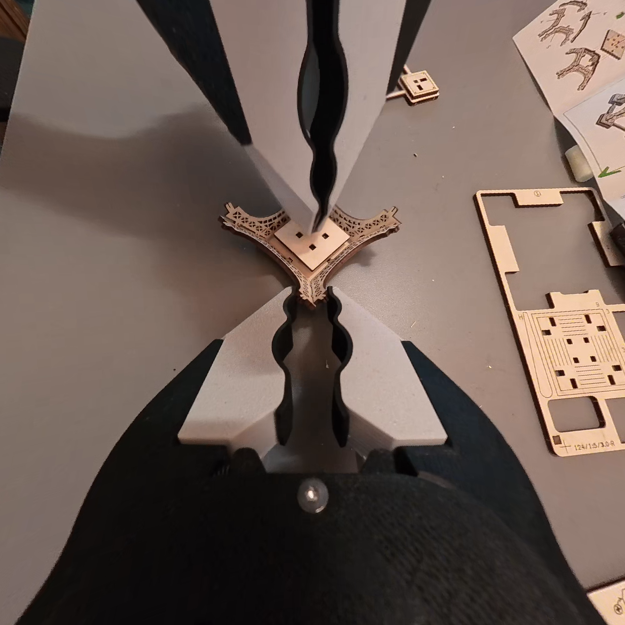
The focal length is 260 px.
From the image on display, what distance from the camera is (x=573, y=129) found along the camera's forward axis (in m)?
0.194

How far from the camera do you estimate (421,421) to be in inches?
2.65

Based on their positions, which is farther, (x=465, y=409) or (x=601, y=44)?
(x=601, y=44)

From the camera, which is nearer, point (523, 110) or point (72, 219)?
point (72, 219)

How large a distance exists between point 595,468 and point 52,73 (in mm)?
429

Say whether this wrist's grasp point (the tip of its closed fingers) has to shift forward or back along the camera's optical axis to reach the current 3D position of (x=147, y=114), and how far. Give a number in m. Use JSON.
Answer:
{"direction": "forward", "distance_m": 0.034}

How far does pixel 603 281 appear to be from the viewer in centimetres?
17.1

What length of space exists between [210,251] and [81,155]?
11.3cm

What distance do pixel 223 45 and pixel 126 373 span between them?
0.145 meters

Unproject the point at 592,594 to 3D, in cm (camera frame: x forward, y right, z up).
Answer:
(12.2, 13.0, -13.1)

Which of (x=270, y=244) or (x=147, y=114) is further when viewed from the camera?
(x=147, y=114)

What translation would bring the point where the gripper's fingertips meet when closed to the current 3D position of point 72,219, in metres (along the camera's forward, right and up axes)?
(0.009, -0.147, 0.043)

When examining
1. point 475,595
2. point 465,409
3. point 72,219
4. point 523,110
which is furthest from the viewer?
point 523,110

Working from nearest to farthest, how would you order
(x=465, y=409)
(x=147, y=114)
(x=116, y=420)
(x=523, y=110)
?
(x=465, y=409) → (x=116, y=420) → (x=147, y=114) → (x=523, y=110)

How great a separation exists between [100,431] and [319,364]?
11.5 cm

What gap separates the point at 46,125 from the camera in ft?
0.586

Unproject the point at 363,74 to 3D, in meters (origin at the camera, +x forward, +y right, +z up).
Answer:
(0.088, 0.017, 0.080)

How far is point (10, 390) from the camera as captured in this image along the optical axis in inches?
5.24

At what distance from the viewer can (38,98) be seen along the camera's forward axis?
184 millimetres

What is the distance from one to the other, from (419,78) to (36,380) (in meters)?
0.321

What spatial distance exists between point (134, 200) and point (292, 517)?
19.6 cm

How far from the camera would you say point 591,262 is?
17.4 cm

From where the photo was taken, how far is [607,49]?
19.2cm

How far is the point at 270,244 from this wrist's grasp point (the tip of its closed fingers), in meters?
0.036

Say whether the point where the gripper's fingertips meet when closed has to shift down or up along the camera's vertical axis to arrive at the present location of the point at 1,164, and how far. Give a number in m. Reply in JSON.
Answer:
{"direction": "up", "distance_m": 0.081}

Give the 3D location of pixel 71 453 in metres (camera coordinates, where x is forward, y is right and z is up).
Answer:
(0.127, -0.117, -0.068)

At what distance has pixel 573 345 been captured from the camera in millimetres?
155
